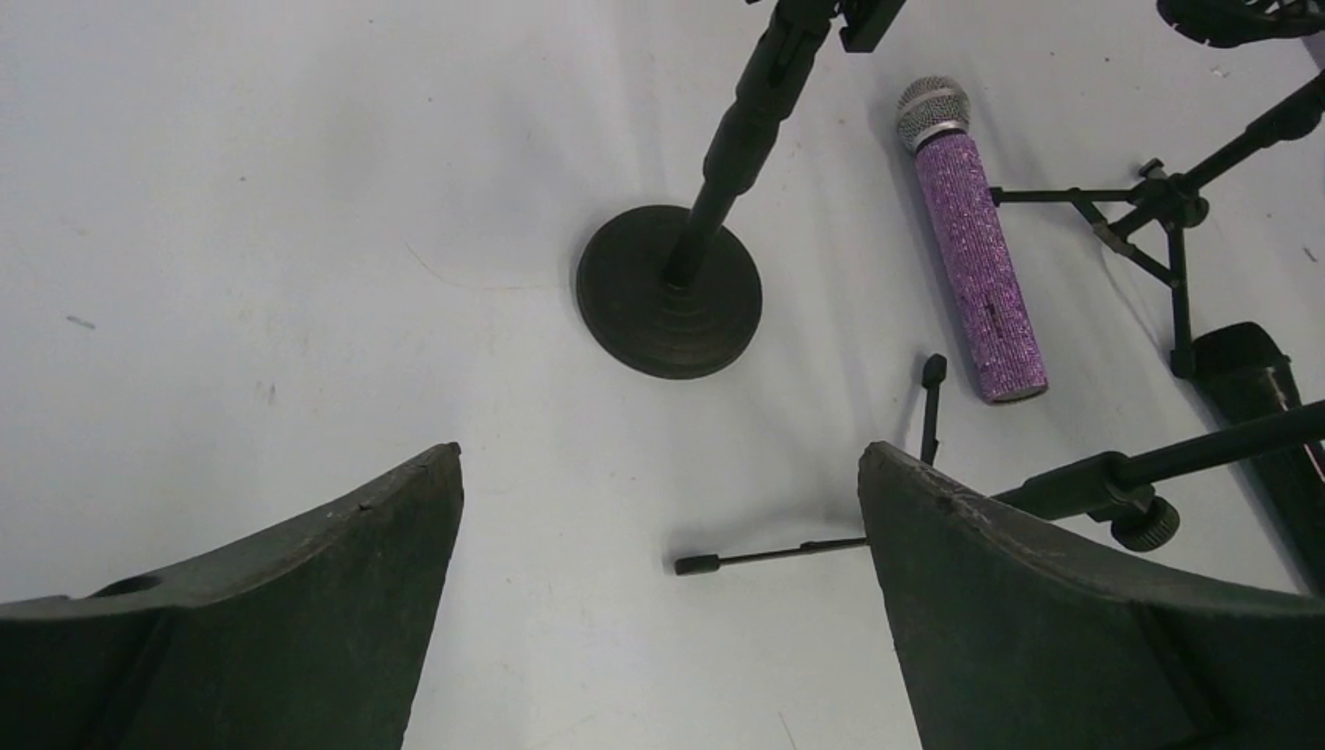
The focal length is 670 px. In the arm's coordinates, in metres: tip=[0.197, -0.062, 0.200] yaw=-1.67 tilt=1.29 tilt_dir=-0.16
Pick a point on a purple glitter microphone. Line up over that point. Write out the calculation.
Purple glitter microphone: pixel (936, 105)
Going straight down, the gripper lands at: (574, 575)
Error right in the picture ≈ 0.231 m
Error up in the picture ≈ 0.319 m
Picture right, in the arm's axes = (cos(yaw), sin(yaw)) = (cos(-1.67), sin(-1.67)) = (-0.099, -0.995)
Picture up, in the arm's axes = (-sin(yaw), cos(yaw)) = (0.995, -0.099)
Move = error right × picture right + error up × picture up = 0.231 × (-0.099, -0.995) + 0.319 × (0.995, -0.099) = (0.295, -0.261) m
Target = tip + move = (0.197, -0.062) + (0.295, -0.261) = (0.492, -0.323) m
Distance to move = √(0.295² + (-0.261)²) = 0.394 m
Lined up before the move (within 0.02 m)? 0.394 ≥ 0.02, so no
